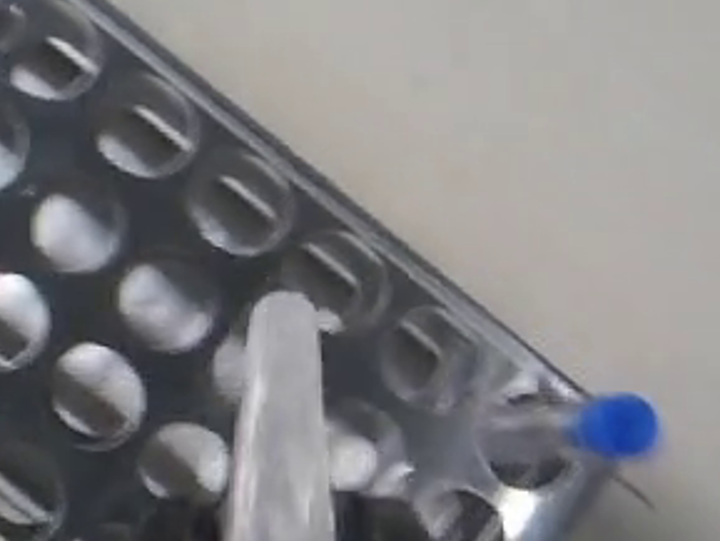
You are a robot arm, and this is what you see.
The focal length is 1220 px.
<question>camera to point (163, 362) distance pls
Report lengths in centimetres. Number only.</question>
<answer>25.8</answer>
<question>How far away from the viewer does point (519, 78) sit in centimetres? Number only.</question>
<answer>36.5</answer>
<question>What distance is point (208, 263) from the camera at in centimetres? Number only.</question>
<answer>26.1</answer>
<question>Camera distance of point (345, 183) in centimetres? Number only.</question>
<answer>35.5</answer>
